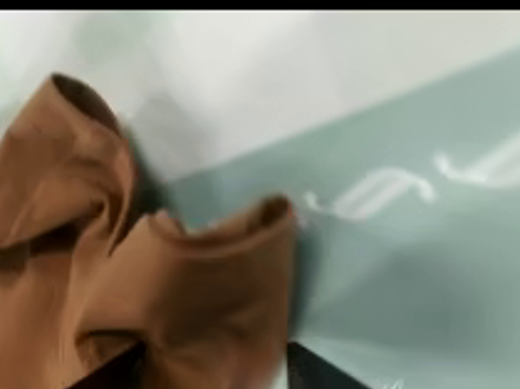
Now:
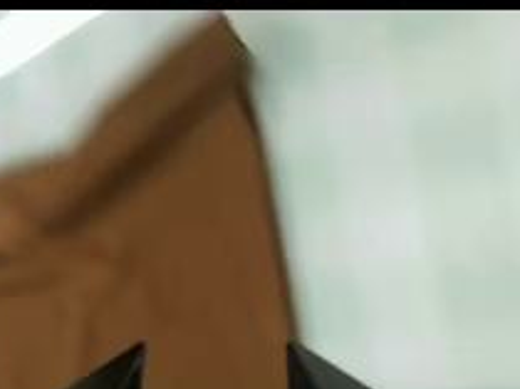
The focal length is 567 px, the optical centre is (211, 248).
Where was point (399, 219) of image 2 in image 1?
out of view
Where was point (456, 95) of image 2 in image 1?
out of view
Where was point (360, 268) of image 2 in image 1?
out of view
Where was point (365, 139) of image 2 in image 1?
out of view
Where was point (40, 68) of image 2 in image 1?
out of view
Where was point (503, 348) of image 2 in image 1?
out of view
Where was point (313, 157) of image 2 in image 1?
out of view
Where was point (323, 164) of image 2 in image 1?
out of view
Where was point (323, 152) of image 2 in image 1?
out of view
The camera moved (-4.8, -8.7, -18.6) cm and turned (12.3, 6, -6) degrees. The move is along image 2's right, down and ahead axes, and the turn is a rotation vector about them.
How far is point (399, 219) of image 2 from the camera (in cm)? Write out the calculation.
In image 1: out of view, so can't triangulate
Estimated depth ≈ 29.5 cm
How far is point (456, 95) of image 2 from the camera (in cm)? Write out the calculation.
In image 1: out of view, so can't triangulate
Estimated depth ≈ 27.1 cm
